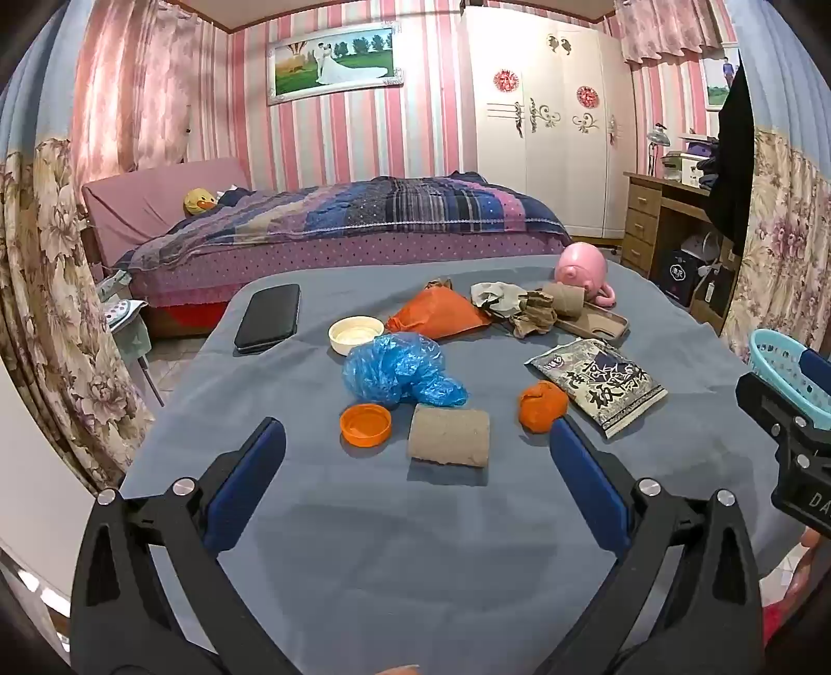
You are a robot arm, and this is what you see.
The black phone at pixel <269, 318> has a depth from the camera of 0.389 m.
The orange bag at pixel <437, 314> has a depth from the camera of 0.348 m.
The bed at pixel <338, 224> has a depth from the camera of 1.130 m.
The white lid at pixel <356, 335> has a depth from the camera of 0.350 m.
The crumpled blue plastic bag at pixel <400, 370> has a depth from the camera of 0.246 m.
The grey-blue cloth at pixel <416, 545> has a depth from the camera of 0.158 m.
